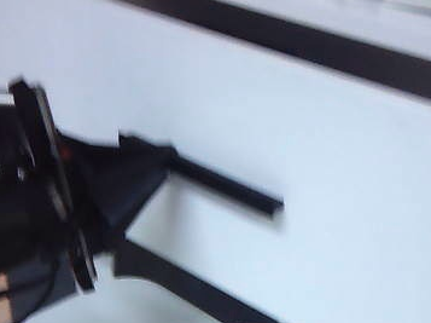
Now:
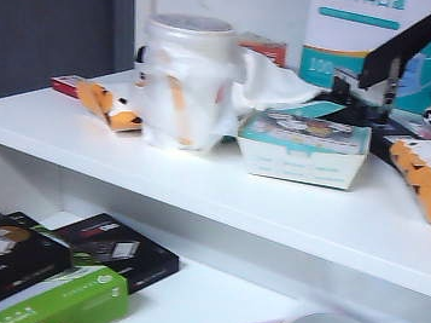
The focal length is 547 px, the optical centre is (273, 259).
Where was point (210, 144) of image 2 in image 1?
out of view
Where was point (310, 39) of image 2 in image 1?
out of view
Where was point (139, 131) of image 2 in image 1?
out of view
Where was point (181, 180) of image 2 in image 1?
out of view
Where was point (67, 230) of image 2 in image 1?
hidden
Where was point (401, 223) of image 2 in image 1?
out of view
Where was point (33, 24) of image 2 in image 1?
out of view
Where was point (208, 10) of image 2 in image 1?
out of view
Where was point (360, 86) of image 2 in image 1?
out of view
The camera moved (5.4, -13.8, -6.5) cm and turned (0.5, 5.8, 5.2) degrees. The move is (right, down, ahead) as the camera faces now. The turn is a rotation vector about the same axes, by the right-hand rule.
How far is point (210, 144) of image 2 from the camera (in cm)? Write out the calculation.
Same point in image 1: out of view, so can't triangulate
Depth by eye ~ 57.2 cm
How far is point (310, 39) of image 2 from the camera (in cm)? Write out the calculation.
Same point in image 1: out of view, so can't triangulate
Depth by eye ~ 85.2 cm
